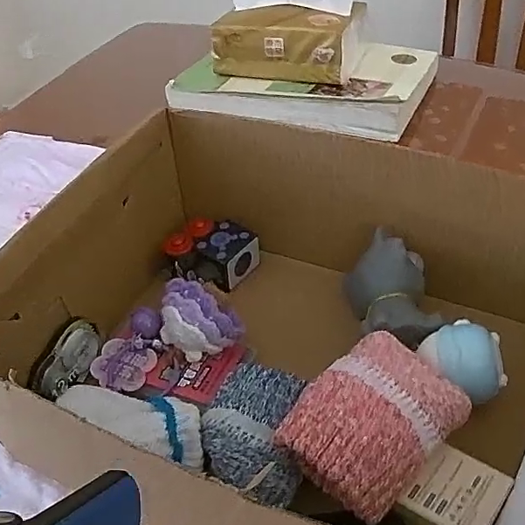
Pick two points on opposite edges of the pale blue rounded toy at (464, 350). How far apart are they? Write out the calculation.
True span ≈ 4.5 cm
Endpoints: (440, 328), (503, 386)
Span in pixels = √((503 − 440)² + (386 − 328)²) = 86 px
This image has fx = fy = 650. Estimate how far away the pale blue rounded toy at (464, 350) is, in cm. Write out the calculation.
Distance = focal length × true span ÷ span in pixels = 650 × 4.5 ÷ 86 = 34.0 cm
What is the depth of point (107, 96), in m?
0.618
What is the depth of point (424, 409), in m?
0.292
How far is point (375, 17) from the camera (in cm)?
132.0
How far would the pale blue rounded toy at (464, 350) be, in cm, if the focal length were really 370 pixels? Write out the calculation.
Distance = focal length × true span ÷ span in pixels = 370 × 4.5 ÷ 86 = 19.4 cm
